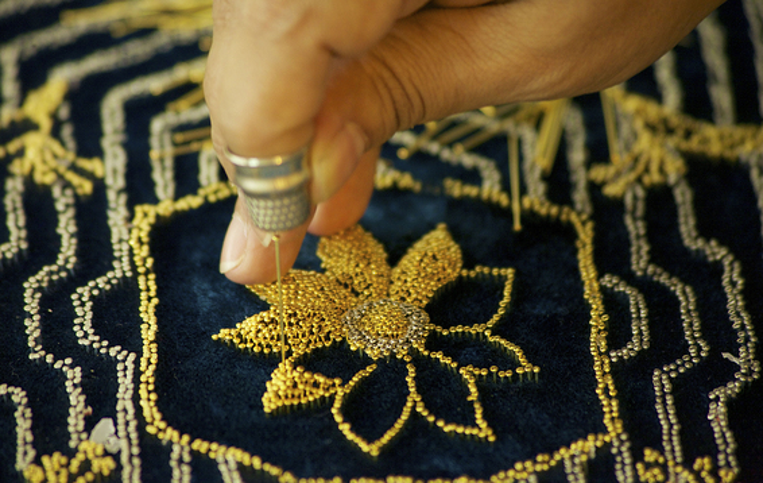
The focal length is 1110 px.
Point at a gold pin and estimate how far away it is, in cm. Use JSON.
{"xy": [279, 296], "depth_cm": 22.8}
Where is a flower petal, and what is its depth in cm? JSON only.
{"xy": [295, 329], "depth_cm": 23.2}
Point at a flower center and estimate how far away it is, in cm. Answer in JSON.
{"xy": [384, 327], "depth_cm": 23.3}
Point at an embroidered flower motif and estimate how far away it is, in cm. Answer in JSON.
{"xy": [372, 328], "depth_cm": 23.3}
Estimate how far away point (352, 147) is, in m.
0.210
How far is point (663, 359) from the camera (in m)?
0.228
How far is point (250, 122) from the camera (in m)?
0.192
